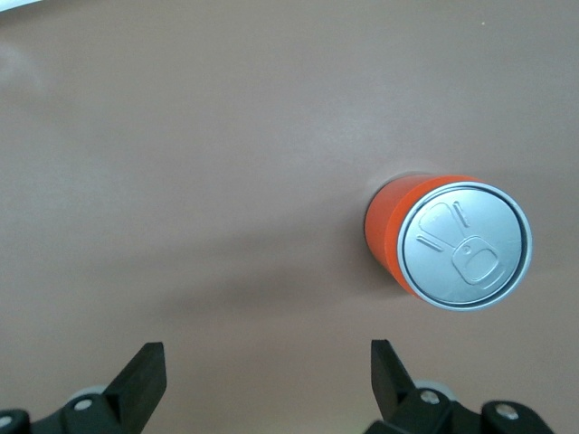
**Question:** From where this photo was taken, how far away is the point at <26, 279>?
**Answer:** 677 mm.

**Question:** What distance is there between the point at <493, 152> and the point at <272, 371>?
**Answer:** 571 mm.

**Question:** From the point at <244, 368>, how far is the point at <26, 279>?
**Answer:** 460 mm.

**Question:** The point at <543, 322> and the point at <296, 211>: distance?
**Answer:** 499 mm.

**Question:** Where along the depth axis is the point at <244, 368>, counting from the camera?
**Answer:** 679 mm.

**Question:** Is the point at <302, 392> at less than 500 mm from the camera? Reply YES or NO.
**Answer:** NO.

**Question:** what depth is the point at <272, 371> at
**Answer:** 677 mm.

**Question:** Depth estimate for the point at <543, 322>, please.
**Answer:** 639 mm.

